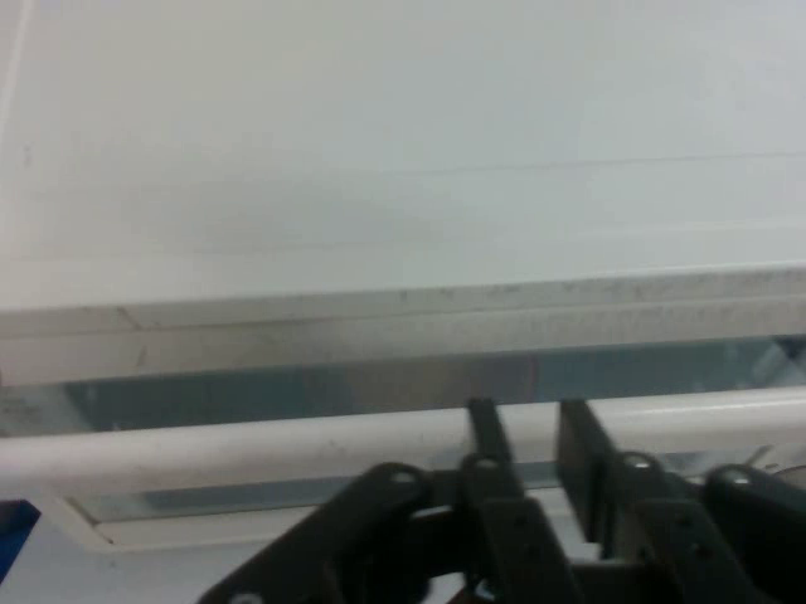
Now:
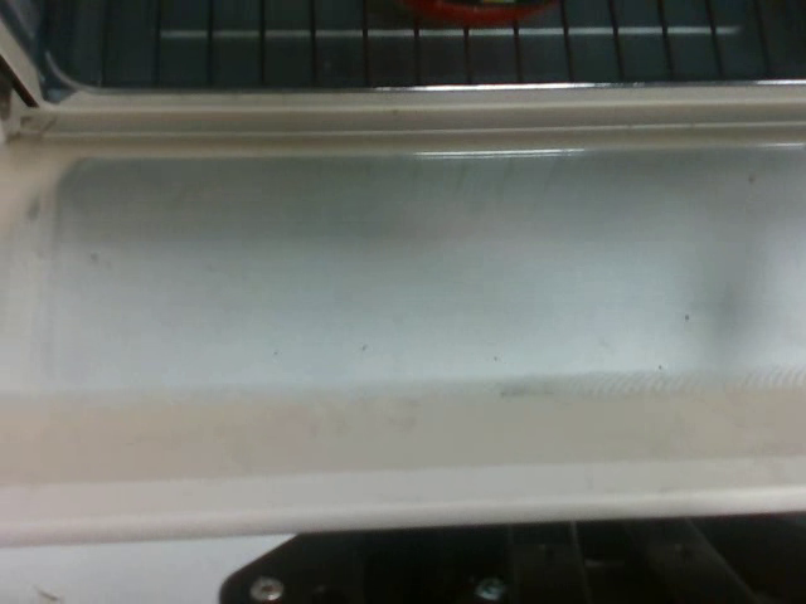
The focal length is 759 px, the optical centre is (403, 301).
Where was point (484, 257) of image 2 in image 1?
out of view
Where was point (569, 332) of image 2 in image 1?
out of view
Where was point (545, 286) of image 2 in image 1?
out of view
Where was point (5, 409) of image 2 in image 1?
out of view
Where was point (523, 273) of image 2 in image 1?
out of view
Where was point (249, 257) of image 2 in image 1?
out of view
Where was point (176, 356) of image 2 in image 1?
out of view
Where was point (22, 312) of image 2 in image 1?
out of view
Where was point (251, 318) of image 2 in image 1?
out of view
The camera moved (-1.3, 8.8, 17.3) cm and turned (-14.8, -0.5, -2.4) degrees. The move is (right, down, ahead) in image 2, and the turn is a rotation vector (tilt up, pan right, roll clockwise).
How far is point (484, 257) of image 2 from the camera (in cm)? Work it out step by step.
In image 1: out of view, so can't triangulate
Depth by eye ≈ 36.3 cm
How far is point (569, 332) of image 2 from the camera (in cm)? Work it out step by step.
In image 1: out of view, so can't triangulate
Depth by eye ≈ 35.3 cm
